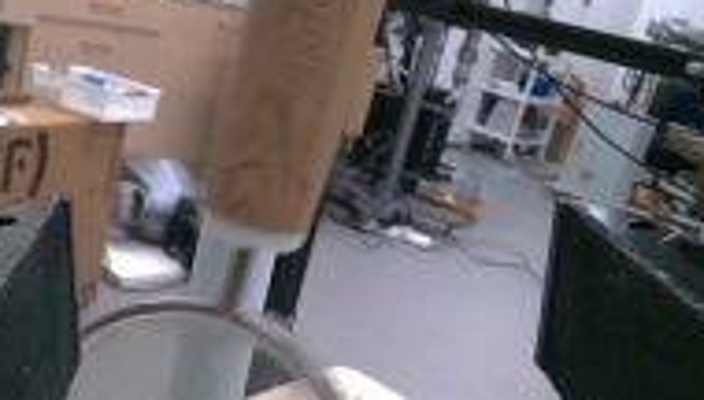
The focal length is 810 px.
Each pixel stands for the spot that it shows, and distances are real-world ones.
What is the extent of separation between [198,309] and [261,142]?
4.1 centimetres

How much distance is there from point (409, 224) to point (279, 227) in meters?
3.753

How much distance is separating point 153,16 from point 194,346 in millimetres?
3177

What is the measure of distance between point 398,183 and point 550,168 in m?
1.907

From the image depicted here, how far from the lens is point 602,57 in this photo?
1178mm

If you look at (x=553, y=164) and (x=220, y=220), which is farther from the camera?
(x=553, y=164)

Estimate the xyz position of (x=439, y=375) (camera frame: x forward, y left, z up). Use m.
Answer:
(2.400, -0.244, -0.515)

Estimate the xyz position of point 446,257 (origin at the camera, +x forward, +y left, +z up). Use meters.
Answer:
(3.547, -0.389, -0.248)

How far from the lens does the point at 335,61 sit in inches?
5.44

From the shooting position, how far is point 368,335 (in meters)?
2.526

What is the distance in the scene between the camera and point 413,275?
3.181m

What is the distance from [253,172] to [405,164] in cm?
423.5

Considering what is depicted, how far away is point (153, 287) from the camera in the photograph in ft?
8.037

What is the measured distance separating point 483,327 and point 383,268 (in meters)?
0.485

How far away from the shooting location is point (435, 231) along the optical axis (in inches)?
153.34

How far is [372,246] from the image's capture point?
341.3cm

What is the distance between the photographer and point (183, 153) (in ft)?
11.385

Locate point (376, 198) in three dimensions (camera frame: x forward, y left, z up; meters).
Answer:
(3.863, -0.098, 0.008)

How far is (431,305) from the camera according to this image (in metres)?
2.944
